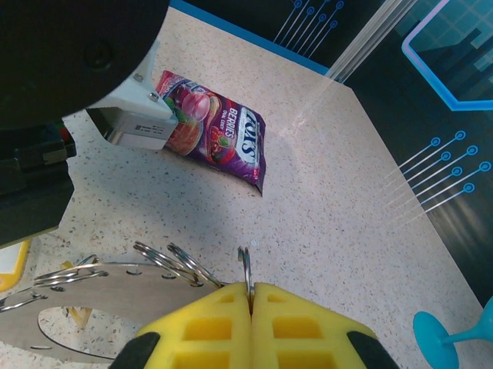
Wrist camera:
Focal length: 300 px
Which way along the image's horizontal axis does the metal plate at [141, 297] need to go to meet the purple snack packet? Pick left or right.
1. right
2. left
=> 1
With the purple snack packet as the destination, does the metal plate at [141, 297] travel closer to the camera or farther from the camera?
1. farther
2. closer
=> 1
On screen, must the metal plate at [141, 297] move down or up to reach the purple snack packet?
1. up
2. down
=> 1
